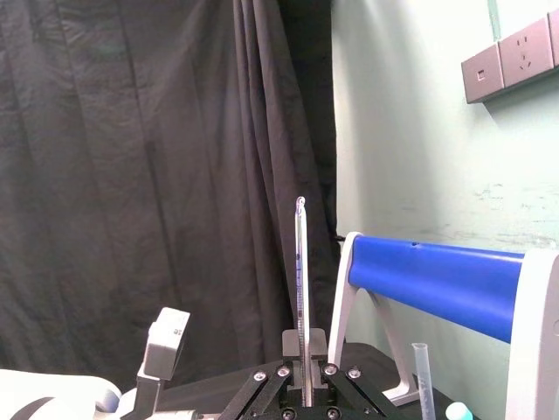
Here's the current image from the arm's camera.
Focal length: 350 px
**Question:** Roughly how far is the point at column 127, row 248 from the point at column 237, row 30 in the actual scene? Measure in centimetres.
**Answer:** About 77.5 centimetres, straight-line.

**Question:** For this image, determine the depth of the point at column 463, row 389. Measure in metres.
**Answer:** 0.864 metres.

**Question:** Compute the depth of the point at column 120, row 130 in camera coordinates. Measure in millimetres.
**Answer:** I'd estimate 1120 millimetres.

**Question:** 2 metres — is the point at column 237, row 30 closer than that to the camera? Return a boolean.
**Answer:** True

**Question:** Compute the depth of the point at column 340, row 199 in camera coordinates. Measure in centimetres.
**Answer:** Approximately 138.6 centimetres.

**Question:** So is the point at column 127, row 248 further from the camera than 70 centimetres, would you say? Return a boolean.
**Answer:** True

